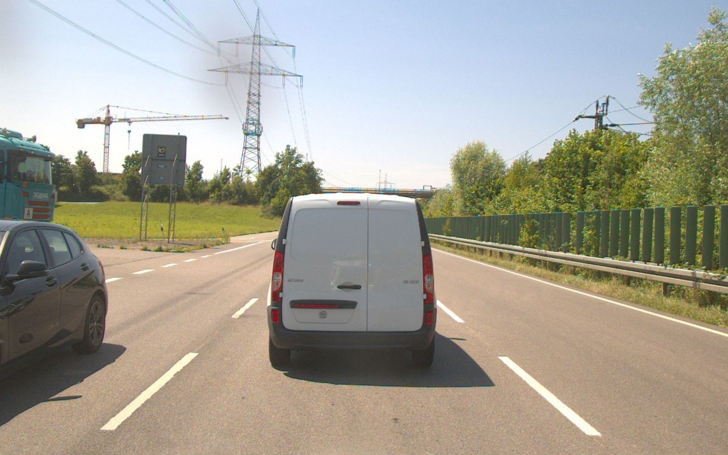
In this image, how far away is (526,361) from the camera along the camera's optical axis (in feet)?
25.9

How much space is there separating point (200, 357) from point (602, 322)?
6637 mm

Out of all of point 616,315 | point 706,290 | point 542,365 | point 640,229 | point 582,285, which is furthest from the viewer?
point 582,285

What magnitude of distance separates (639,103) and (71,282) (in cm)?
1770

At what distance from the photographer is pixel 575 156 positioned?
28778mm

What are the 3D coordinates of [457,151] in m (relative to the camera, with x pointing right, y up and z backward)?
(7.09, 5.51, -54.31)

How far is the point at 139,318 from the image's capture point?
430 inches

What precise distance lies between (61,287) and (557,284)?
1421cm

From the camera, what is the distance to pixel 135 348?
28.0ft

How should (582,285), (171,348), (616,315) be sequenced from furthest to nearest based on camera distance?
(582,285)
(616,315)
(171,348)

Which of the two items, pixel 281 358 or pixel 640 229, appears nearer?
pixel 281 358

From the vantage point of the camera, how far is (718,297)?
43.4ft

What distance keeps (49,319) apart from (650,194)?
17.4 metres

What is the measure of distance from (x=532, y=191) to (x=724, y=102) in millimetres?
16171

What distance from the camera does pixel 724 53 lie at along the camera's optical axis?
729 inches

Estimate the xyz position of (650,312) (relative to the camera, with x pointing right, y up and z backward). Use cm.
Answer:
(512, -144, -1282)

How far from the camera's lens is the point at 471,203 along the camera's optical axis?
51.4 metres

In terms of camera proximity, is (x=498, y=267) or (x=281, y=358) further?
(x=498, y=267)

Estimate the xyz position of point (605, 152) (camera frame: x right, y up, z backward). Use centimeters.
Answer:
(970, 285, -2872)

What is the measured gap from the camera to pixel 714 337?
1002 centimetres

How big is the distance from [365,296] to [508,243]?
78.7 ft

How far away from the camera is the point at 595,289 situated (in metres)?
17.5

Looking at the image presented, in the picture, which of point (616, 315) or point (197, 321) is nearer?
point (197, 321)
